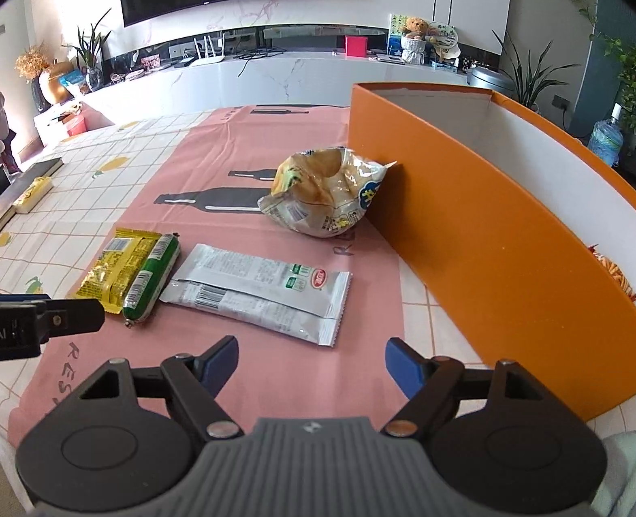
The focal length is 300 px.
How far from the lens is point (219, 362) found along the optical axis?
0.347ft

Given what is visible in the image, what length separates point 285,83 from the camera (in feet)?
4.916

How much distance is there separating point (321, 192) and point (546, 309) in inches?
6.65

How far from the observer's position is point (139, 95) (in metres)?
1.495

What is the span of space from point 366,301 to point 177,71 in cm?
186.2

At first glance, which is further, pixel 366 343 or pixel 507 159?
pixel 507 159

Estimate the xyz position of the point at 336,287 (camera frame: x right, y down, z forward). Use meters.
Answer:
(0.014, 0.022, 0.228)

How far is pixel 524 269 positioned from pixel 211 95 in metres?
1.860

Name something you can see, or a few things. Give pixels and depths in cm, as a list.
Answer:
- white flat pouch (261,295): 21.5 cm
- orange box (479,248): 16.9 cm
- green sausage stick (152,276): 21.4 cm
- crumpled chip bag (327,191): 23.6 cm
- yellow snack packet (119,266): 22.0 cm

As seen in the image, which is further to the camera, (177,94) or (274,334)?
(177,94)

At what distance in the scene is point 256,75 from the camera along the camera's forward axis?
146.0cm

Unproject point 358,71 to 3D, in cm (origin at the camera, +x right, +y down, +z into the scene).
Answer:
(22.5, -102.8, 142.9)

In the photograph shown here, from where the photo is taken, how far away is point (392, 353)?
12.1 centimetres

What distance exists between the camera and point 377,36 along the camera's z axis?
147.6 cm

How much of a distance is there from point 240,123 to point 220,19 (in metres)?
1.645

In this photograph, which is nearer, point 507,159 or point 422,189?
point 422,189

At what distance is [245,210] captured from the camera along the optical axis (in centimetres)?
29.7

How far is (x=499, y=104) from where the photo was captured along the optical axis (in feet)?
0.978
